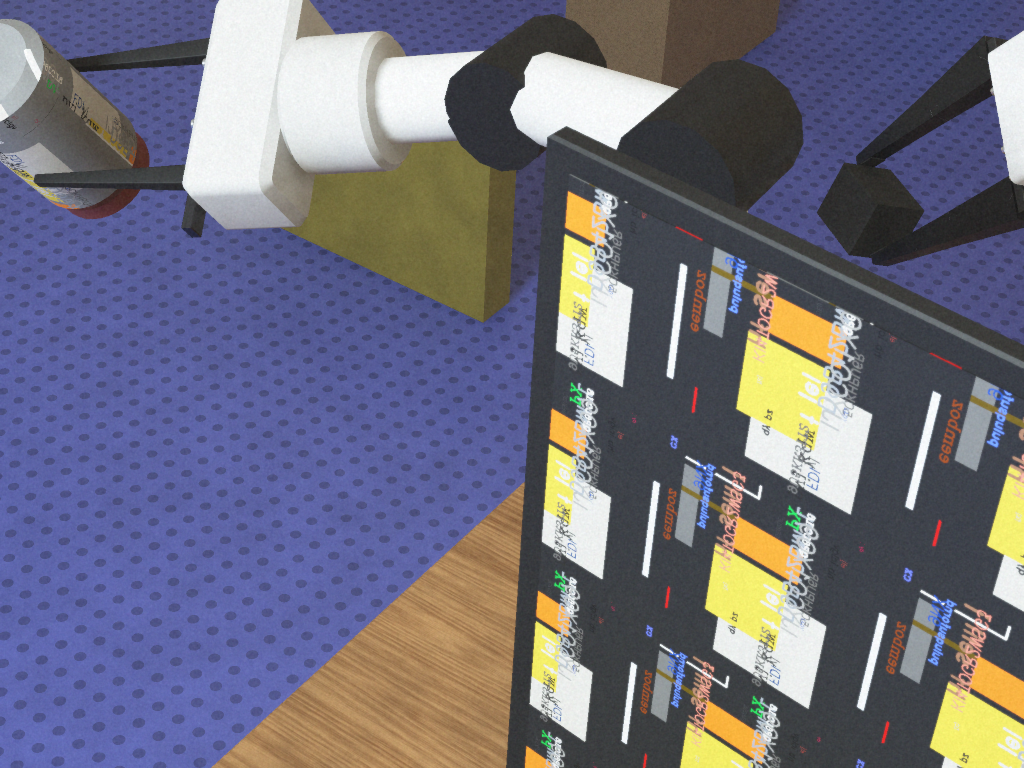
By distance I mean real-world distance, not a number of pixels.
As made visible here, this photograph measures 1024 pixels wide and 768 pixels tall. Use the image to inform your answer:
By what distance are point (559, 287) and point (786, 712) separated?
0.475 ft

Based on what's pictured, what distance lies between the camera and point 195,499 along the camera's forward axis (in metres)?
2.14

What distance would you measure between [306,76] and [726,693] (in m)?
0.43

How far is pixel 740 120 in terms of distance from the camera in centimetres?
71.6

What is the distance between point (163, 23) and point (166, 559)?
1.25 metres

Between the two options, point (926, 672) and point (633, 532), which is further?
point (633, 532)

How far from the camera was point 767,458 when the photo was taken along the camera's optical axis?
1.667 feet

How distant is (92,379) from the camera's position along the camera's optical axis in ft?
7.55

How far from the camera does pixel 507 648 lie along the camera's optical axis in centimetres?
104.5

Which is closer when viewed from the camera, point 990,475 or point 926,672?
point 990,475

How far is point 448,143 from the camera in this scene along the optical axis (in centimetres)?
229.3

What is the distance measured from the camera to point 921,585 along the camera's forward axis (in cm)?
49.1

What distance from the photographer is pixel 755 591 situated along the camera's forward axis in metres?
0.54

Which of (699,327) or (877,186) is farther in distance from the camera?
(877,186)

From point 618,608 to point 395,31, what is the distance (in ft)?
8.35

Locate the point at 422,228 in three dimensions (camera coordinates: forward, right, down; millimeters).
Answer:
(2399, -116, -202)

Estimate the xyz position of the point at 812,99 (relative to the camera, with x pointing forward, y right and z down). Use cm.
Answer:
(292.2, 47.5, -45.0)
